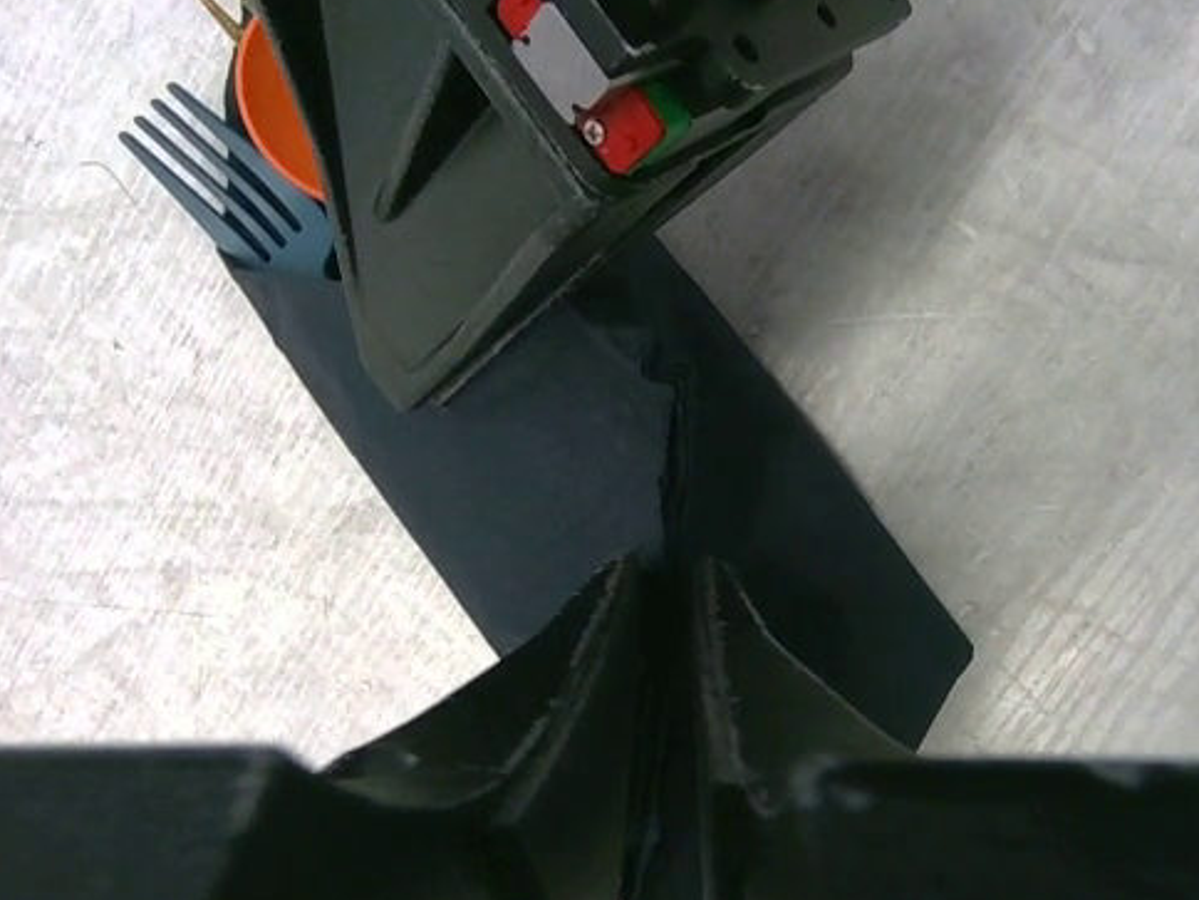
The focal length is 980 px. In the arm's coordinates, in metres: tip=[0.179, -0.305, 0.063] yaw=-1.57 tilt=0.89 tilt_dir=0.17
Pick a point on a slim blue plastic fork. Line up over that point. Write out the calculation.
Slim blue plastic fork: pixel (271, 226)
Where the gripper would land: (731, 550)
Error right in the picture ≈ -0.101 m
Error up in the picture ≈ 0.069 m
Picture right, in the arm's axes = (cos(yaw), sin(yaw)) = (cos(-1.57), sin(-1.57)) = (0.001, -1.000)
Picture up, in the arm's axes = (-sin(yaw), cos(yaw)) = (1.000, 0.001)
Move = error right * picture right + error up * picture up = -0.101 * (0.001, -1.000) + 0.069 * (1.000, 0.001) = (0.069, 0.101) m
Target = tip + move = (0.179, -0.305) + (0.069, 0.101) = (0.248, -0.204) m
Length of the move = sqrt(0.069^2 + 0.101^2) = 0.122 m
Lined up to begin with (within 0.02 m)? 0.122 >= 0.02, so no
